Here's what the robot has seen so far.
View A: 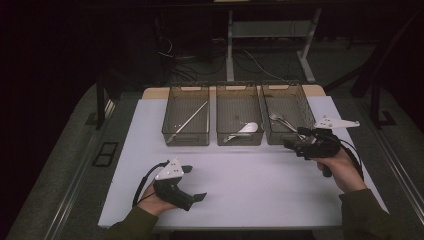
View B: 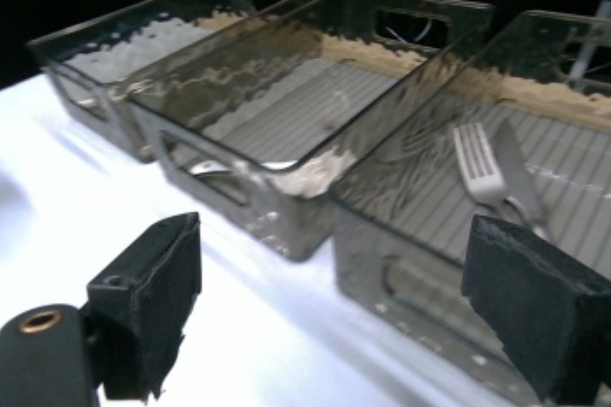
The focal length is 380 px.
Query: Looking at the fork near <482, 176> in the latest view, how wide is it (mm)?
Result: Something like 25 mm.
